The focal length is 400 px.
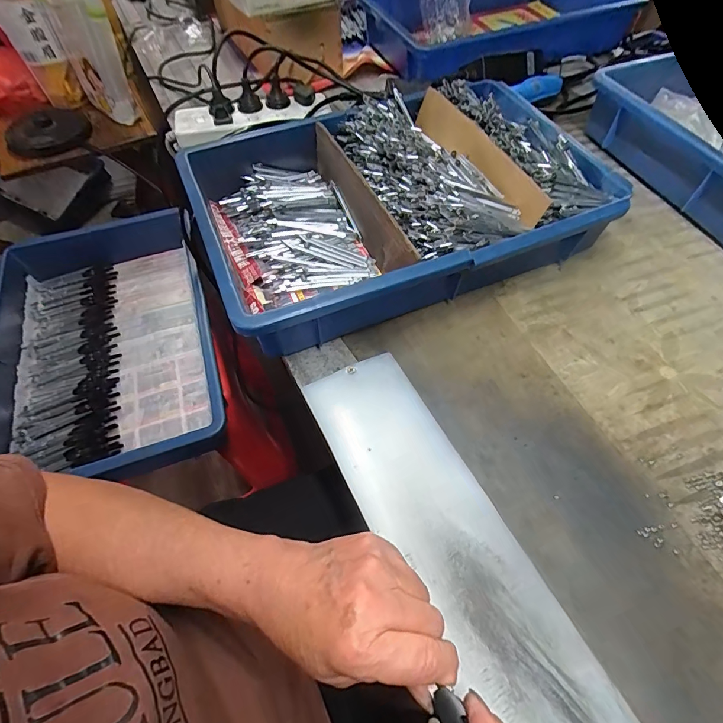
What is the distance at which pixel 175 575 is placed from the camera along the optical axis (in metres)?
0.24

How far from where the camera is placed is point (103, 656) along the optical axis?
19.1 cm

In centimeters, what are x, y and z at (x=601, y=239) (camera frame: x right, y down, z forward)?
(28.1, -14.3, 46.5)

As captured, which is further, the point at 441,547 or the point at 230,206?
the point at 230,206

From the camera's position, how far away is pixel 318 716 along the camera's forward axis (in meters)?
0.30

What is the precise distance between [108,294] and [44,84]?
46.2cm

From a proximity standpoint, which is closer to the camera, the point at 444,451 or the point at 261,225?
the point at 444,451

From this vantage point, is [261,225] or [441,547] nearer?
[441,547]

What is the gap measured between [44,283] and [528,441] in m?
0.73

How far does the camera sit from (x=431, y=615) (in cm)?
21.3

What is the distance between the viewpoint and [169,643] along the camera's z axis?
22.5cm

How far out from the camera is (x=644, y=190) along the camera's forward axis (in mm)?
519

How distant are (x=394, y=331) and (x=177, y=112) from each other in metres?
0.49

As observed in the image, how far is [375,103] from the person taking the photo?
1.544 feet

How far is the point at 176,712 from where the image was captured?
0.20 metres

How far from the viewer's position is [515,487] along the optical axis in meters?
0.33

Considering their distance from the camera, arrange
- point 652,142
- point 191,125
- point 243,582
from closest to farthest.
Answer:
point 243,582, point 652,142, point 191,125

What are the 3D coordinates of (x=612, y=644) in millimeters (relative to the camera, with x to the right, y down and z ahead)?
(169, 191, 267)

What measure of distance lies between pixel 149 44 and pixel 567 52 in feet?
2.27

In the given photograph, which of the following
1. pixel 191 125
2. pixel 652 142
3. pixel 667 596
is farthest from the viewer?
pixel 191 125

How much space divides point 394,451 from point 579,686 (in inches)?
7.47

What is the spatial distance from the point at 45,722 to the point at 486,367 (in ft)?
1.19

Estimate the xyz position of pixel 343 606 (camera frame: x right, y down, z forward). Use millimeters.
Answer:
(-9, 124, 201)
